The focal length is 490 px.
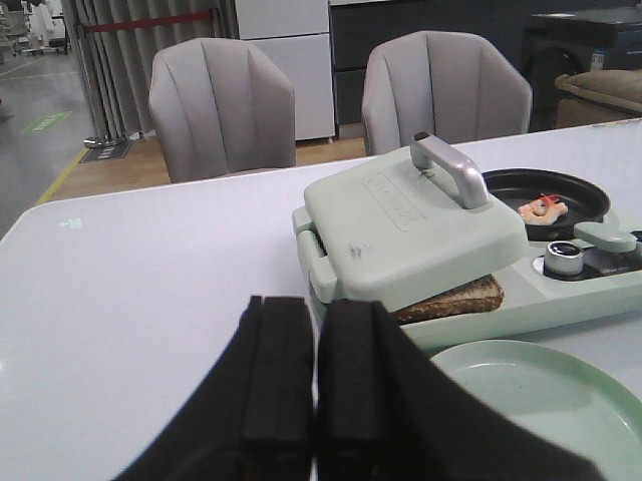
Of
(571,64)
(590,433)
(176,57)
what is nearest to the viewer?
(590,433)

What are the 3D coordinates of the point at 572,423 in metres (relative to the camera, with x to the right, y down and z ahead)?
(0.193, 0.158, 0.382)

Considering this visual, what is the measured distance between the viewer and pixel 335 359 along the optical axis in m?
0.094

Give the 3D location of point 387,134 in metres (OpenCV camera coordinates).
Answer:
(0.187, -0.237, 1.395)

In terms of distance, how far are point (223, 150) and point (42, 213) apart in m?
0.987

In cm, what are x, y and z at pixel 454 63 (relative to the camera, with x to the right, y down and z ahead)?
(38.6, -44.9, 143.4)

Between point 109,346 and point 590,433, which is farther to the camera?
point 109,346

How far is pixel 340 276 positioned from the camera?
1.413 feet

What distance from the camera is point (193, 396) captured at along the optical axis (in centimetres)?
7.8

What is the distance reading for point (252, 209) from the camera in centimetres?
79.5

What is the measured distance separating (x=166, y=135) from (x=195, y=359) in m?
1.239

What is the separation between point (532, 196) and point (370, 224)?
27.4cm

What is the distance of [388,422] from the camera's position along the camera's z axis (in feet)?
0.264

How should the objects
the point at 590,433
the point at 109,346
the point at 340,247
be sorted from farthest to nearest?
the point at 109,346 → the point at 340,247 → the point at 590,433

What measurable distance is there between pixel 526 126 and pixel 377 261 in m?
1.129

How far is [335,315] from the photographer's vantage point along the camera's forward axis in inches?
4.25

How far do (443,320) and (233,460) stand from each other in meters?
0.379

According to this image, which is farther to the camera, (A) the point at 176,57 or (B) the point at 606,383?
(A) the point at 176,57

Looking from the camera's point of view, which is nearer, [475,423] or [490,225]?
[475,423]

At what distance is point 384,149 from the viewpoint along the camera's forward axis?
4.553 feet

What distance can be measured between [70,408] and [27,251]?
14.51 inches

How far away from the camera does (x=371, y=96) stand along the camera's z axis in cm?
136.1

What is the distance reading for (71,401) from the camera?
451 mm
